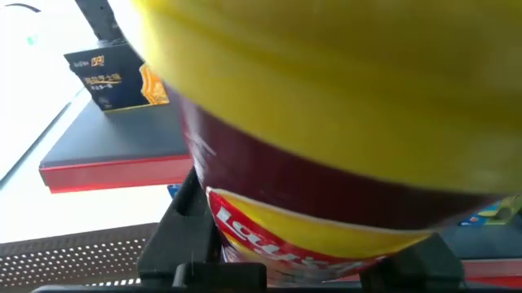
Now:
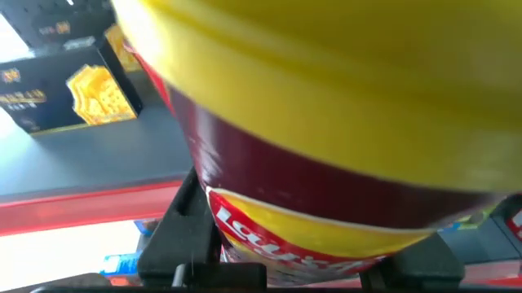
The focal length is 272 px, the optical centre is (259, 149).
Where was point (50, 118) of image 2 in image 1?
[121, 98]
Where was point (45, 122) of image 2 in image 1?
[117, 101]
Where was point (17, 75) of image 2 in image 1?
[102, 60]
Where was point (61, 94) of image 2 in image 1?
[134, 77]
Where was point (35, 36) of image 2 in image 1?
[107, 29]
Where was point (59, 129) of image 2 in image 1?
[126, 108]
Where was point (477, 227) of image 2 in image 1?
[505, 223]
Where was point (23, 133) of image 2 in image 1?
[98, 110]
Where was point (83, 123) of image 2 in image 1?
[147, 103]
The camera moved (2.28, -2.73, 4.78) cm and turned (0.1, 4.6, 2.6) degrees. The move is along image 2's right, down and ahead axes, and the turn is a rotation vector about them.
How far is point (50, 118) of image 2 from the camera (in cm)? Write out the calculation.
Same point in image 1: (121, 98)
Lens distortion: small
Corrected for the turn = (121, 98) rotated by (-0.1, -4.6, -2.6) degrees = (90, 103)
Disparity in x = 90 - 50 = 40 px
Pixels from centre = 90 - 259 = -169 px
Depth = (focal length * move right - pixels from centre * move ahead) / disparity = (272 * 2.28 - (-169) * 4.78) / 40 = (620.16 - (-807.82)) / 40 = 1427.98 / 40 = 35.7 cm
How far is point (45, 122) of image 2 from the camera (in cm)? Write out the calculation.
Same point in image 1: (117, 101)
Lens distortion: small
Corrected for the turn = (117, 101) rotated by (-0.1, -4.6, -2.6) degrees = (86, 107)
Disparity in x = 86 - 45 = 41 px
Pixels from centre = 86 - 259 = -173 px
Depth = (focal length * move right - pixels from centre * move ahead) / disparity = (272 * 2.28 - (-173) * 4.78) / 41 = (620.16 - (-826.94)) / 41 = 1447.1 / 41 = 35.3 cm
